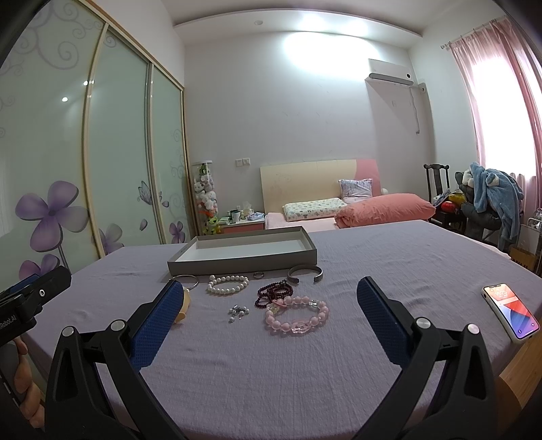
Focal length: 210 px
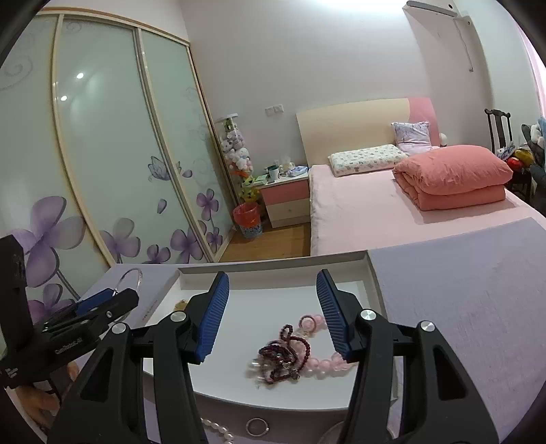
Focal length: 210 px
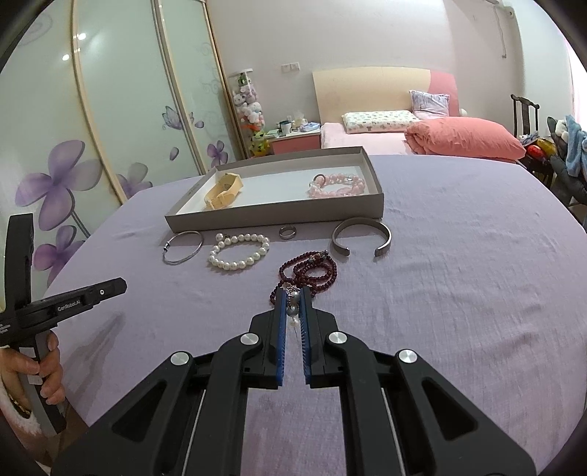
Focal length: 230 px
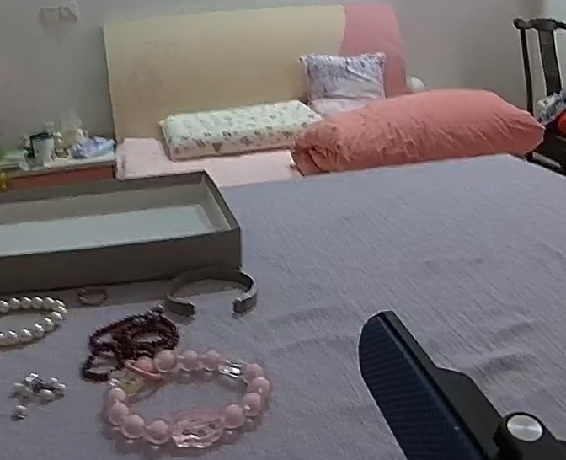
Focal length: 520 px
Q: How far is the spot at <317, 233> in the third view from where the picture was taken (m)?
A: 0.27 m
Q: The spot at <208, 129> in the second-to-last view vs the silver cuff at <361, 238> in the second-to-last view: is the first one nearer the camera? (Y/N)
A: N
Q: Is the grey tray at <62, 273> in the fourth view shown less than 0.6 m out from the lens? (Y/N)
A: Y
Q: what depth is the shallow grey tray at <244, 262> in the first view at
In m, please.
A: 0.41 m
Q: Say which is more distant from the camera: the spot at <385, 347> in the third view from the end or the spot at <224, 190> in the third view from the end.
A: the spot at <224, 190> in the third view from the end
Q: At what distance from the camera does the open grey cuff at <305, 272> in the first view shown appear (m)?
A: 0.39 m
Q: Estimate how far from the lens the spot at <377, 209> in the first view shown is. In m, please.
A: 1.28 m
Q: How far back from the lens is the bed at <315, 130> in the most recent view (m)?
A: 1.60 m
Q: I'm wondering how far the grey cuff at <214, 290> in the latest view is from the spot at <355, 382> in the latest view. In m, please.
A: 0.15 m
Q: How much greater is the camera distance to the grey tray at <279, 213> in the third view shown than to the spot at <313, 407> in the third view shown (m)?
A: 0.16 m
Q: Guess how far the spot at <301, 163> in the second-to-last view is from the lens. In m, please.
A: 0.44 m
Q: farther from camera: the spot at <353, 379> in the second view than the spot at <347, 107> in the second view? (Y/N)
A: N
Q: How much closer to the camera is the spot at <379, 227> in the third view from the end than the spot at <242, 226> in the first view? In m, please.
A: 1.30 m
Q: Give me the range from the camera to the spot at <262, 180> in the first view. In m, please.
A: 2.39 m
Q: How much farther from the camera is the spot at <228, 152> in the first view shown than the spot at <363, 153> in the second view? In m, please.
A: 0.72 m
